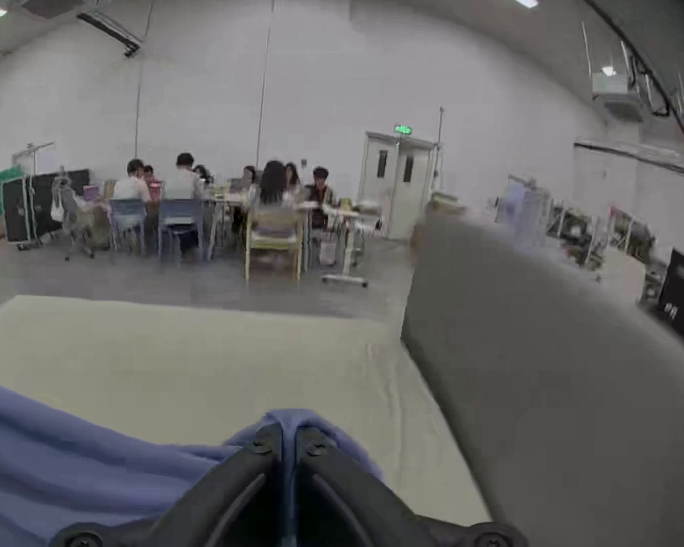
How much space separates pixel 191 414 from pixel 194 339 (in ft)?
1.15

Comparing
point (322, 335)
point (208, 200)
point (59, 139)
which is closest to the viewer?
point (322, 335)

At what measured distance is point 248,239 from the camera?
105.95 inches

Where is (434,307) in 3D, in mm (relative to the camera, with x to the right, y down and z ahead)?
(311, 105, 928)

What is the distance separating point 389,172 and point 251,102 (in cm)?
301.8

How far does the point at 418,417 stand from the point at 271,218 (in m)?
2.20

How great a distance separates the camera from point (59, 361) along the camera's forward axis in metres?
0.57

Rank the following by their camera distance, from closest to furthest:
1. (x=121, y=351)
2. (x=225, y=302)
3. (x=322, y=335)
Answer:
(x=121, y=351)
(x=322, y=335)
(x=225, y=302)

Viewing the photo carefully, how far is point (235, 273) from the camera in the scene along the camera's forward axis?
9.548 ft

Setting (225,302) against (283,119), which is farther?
(283,119)

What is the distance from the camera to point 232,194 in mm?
3505

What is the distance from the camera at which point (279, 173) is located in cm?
237.7

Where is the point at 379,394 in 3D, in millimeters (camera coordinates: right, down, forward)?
(119, 349, 793)

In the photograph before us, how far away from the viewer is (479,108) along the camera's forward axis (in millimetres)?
5534

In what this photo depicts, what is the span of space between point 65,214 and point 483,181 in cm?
777.1

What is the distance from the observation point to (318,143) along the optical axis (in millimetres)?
5245

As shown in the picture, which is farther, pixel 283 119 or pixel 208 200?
pixel 283 119

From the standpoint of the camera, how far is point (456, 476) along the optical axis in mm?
543

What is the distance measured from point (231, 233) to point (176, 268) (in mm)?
1334

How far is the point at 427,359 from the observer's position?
913 mm

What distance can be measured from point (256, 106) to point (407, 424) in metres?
5.69

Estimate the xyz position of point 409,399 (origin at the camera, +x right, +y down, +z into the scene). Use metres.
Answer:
(0.211, 0.364, 0.790)

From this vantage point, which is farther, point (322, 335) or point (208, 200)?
point (208, 200)
